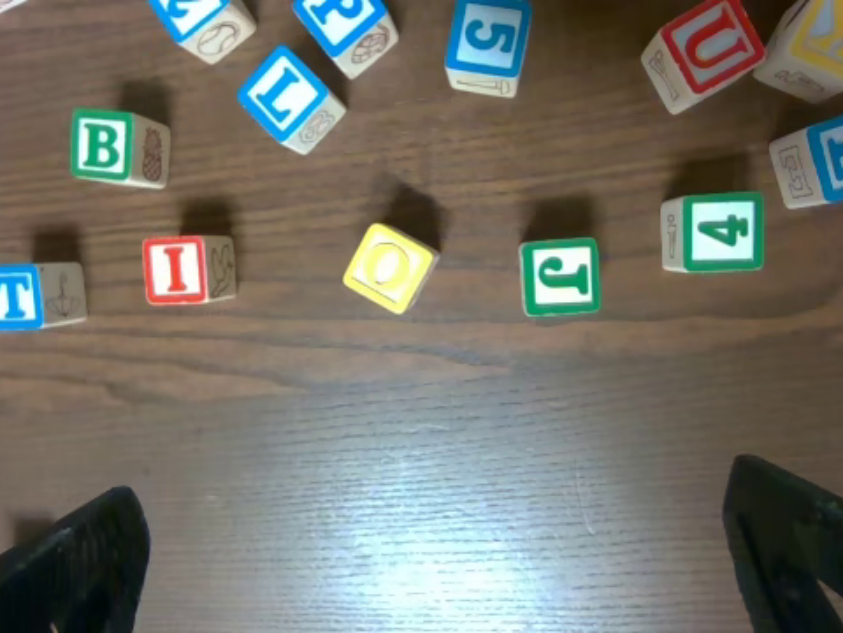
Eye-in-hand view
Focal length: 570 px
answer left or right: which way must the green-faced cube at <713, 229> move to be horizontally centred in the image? Left.
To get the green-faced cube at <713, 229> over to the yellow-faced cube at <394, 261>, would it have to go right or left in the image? Left.
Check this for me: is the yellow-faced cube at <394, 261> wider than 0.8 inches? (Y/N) Y.
